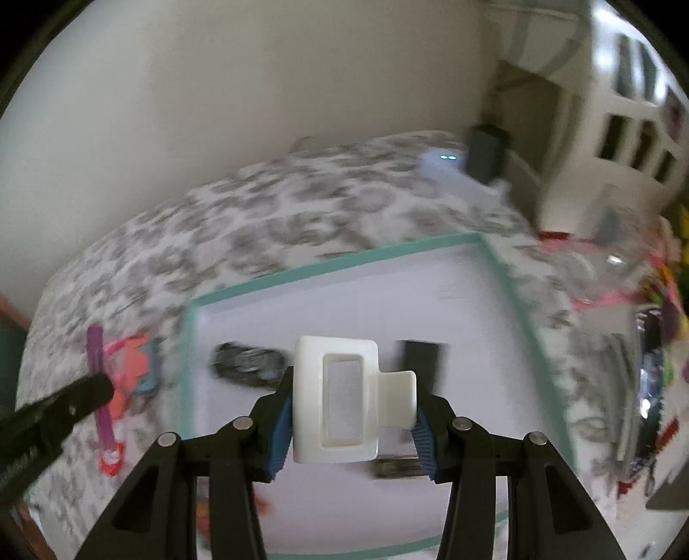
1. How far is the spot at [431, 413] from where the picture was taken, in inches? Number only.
3.3
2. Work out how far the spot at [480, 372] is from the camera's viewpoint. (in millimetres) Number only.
186
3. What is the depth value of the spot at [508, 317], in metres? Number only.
0.200
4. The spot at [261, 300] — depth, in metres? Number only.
0.246
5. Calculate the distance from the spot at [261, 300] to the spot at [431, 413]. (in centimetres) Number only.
20.2
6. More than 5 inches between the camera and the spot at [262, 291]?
Yes.
